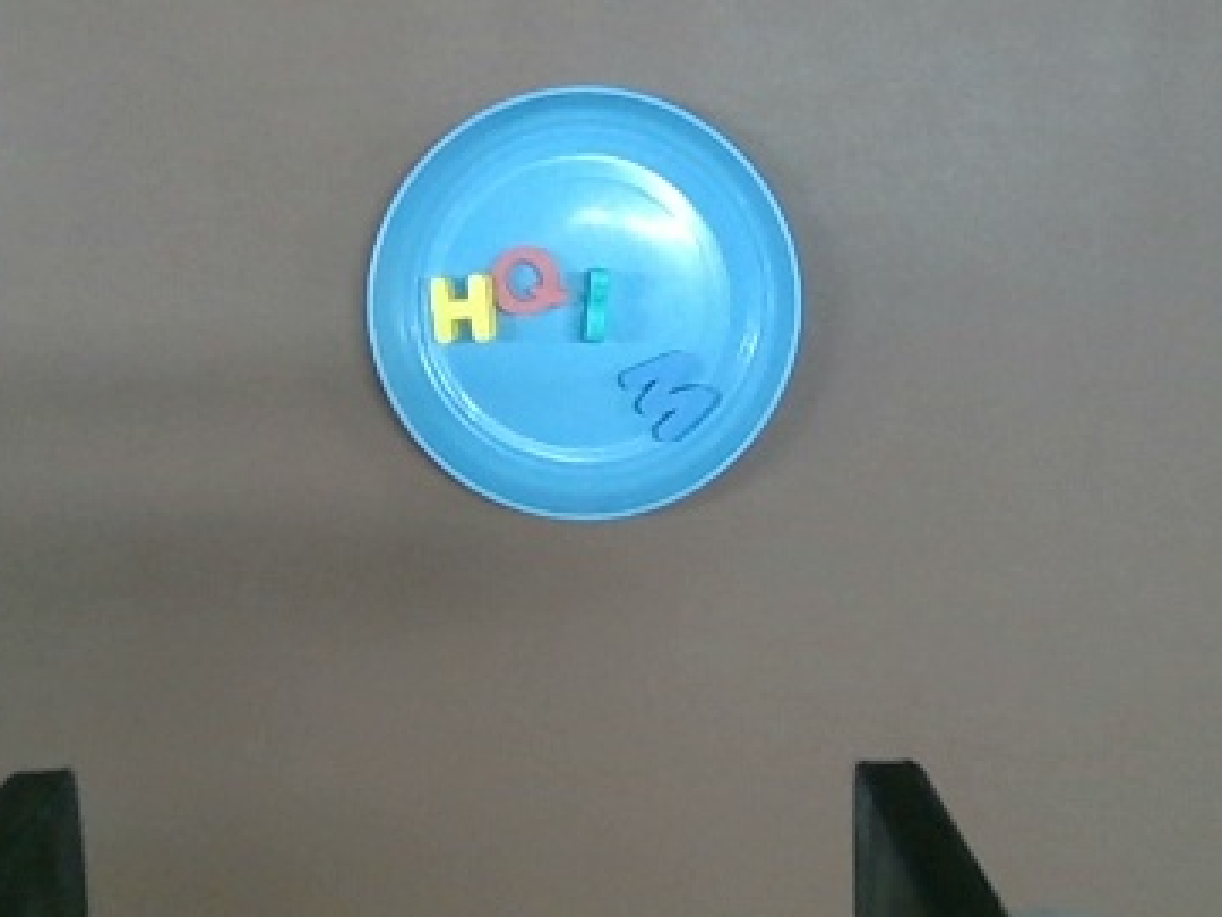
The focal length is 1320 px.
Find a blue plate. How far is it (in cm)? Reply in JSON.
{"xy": [585, 266], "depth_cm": 61.5}
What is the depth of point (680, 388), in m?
0.613
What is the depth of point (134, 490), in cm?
63.8
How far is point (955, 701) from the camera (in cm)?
62.1
